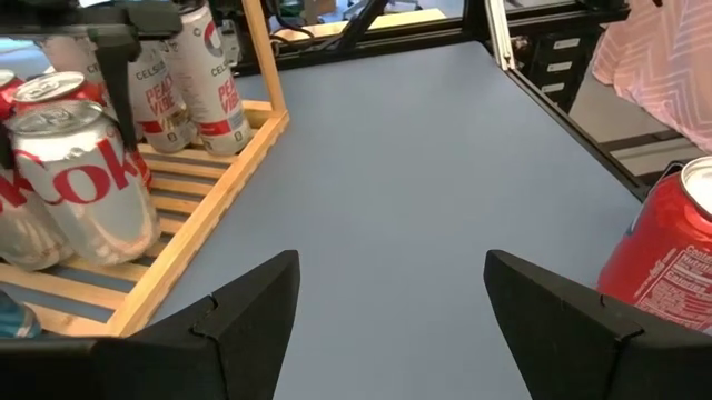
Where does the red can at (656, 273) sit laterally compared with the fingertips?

right: 0.156 meters

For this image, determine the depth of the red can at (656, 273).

about 0.199 meters

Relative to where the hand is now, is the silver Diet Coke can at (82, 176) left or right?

left

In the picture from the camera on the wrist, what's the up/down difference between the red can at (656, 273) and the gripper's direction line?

down: 0.050 meters

